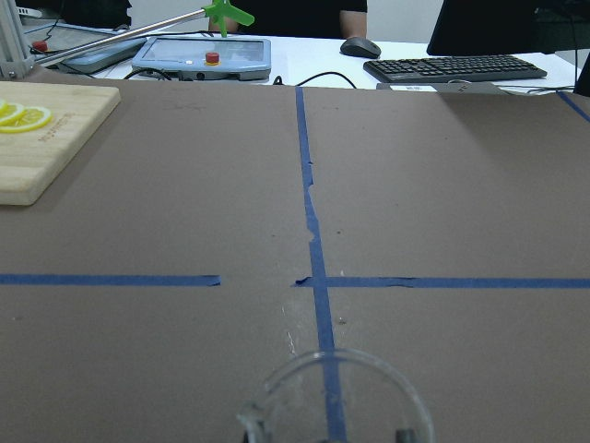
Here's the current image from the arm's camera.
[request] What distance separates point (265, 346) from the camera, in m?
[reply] 0.262 meters
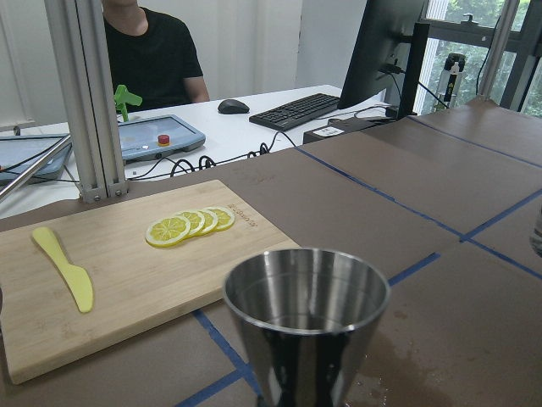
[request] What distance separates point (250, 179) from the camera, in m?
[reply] 0.709 meters
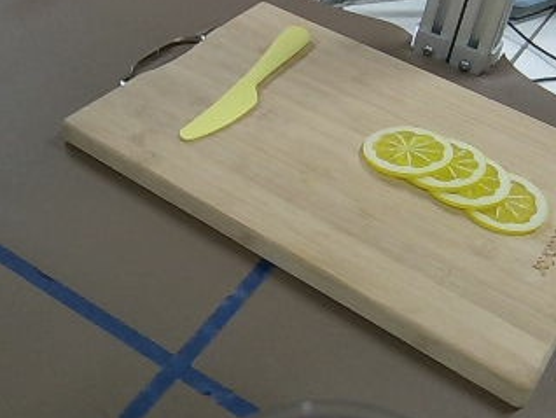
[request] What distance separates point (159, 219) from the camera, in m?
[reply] 0.498 meters
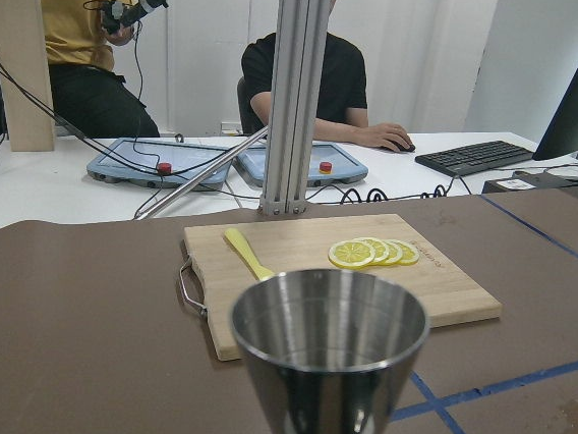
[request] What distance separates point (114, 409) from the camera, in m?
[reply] 0.383 meters
